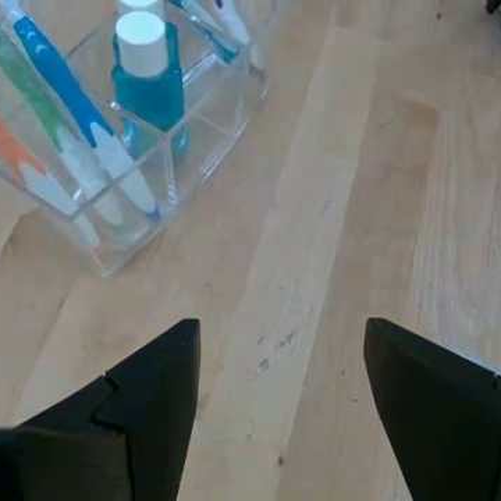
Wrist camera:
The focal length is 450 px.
Turning the photo upside down by flipping it top to bottom, on which side would the white cap at [141, 28] appear, right or left? Left
Which vertical line of a 3x3 composition grid lies closer to the white cap at [141, 28]: right or left? Left
